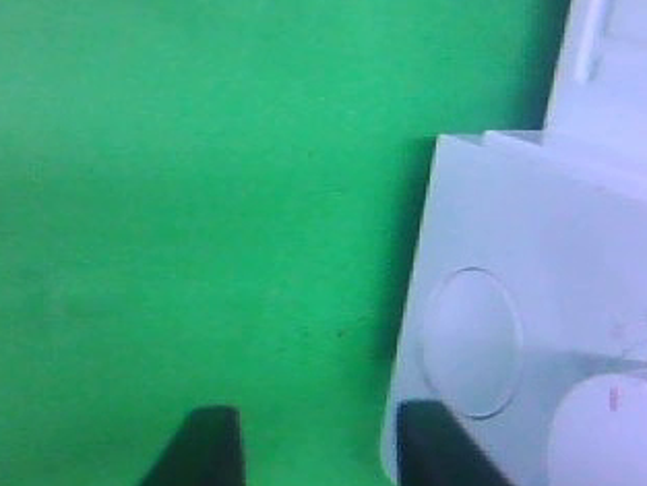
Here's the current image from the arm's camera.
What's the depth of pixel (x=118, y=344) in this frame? 236 millimetres.
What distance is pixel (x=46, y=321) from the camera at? 225 millimetres.
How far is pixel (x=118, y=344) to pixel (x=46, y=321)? 18 millimetres.
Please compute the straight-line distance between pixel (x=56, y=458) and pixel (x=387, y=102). 114 millimetres.
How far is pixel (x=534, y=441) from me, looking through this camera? 212 millimetres.
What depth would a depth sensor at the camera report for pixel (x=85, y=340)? 231 millimetres.
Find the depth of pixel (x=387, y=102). 253 millimetres.
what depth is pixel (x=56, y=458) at 237 millimetres.
